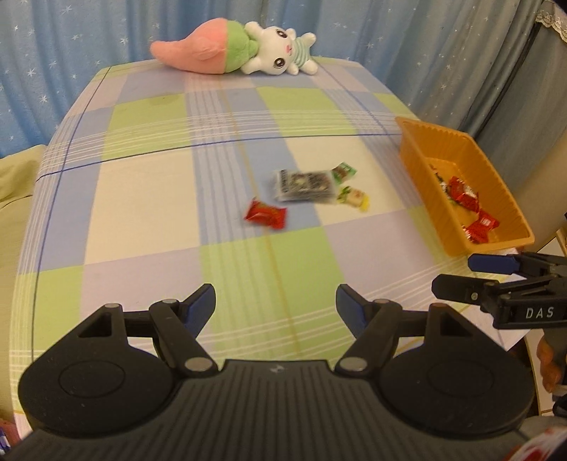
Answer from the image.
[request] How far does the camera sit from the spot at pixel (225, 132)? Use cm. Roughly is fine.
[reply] 41 centimeters.
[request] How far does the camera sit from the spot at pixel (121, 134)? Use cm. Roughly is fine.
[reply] 37 centimeters.
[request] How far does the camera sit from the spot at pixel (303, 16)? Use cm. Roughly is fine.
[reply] 64 centimeters.
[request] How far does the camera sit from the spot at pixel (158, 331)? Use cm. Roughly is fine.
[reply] 8 centimeters.
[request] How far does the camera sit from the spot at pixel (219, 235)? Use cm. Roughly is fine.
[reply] 30 centimeters.
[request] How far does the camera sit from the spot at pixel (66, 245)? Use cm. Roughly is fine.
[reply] 25 centimeters.
